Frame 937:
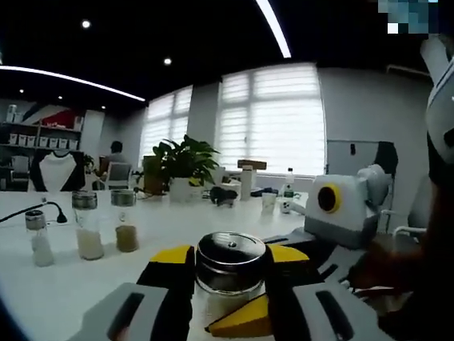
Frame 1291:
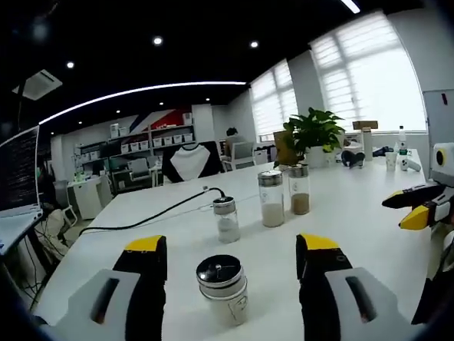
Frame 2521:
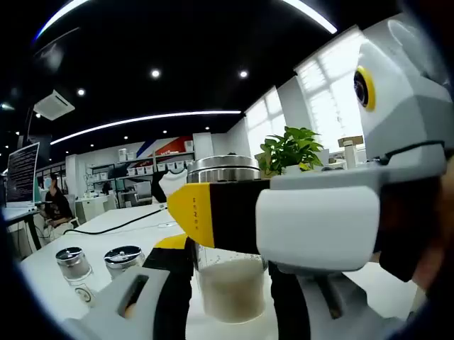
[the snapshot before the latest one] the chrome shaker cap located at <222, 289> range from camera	10.8 cm
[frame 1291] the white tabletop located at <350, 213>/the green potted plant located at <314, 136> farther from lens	The green potted plant
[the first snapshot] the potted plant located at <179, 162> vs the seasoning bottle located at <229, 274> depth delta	80.2 cm
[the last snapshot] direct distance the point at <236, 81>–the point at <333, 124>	234.6 cm
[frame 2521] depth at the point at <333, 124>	188.3 cm
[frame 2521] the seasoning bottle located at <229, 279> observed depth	7.5 cm
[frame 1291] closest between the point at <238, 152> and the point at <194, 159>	The point at <194, 159>
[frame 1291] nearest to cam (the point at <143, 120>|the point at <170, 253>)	The point at <170, 253>
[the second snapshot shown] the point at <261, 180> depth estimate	33.7 cm
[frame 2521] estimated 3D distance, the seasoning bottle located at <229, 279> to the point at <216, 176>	6.7 cm
